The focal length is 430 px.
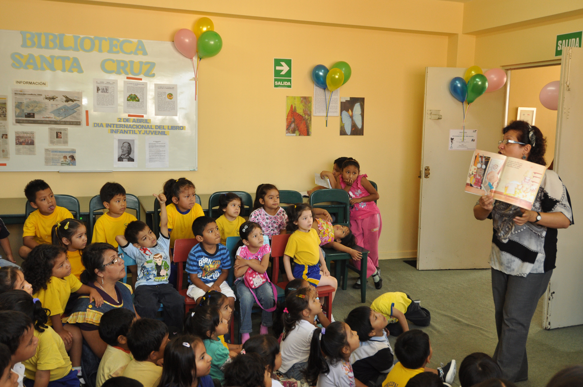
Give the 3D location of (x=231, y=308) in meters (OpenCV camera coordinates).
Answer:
(-0.38, 0.73, 2.73)

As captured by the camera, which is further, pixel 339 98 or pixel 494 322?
pixel 339 98

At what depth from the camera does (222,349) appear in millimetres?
2186

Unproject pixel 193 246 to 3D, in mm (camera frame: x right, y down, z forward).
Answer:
(-699, 378, 3064)

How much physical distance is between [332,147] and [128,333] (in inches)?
130

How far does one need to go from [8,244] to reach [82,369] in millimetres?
1443

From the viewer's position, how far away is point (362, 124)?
488 centimetres

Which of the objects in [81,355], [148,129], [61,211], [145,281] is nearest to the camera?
[81,355]

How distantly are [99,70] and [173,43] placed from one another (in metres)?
0.74

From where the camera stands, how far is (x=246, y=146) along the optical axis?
4.55 meters

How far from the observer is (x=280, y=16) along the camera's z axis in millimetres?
4332

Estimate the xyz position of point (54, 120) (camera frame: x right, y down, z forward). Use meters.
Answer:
(-2.19, -0.68, 3.98)

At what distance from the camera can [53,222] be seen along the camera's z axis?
3.38 metres

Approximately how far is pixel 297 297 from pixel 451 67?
3377 millimetres

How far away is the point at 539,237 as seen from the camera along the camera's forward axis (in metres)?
2.26

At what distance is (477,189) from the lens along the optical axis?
224 cm

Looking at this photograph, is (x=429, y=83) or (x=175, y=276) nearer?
(x=175, y=276)

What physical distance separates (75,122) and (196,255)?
207 cm

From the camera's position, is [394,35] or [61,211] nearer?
[61,211]

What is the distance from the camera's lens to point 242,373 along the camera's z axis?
1706mm

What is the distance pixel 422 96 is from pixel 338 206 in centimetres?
183

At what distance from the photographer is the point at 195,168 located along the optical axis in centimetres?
439

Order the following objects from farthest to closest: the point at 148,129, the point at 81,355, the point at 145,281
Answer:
the point at 148,129 → the point at 145,281 → the point at 81,355
